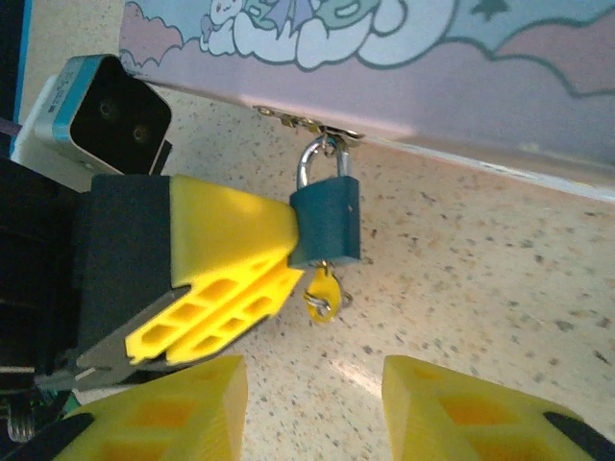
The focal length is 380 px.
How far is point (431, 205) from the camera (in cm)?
14.0
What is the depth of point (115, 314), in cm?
10.0
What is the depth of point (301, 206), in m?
0.115
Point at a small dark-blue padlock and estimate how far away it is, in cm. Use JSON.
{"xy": [325, 206], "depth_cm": 10.9}
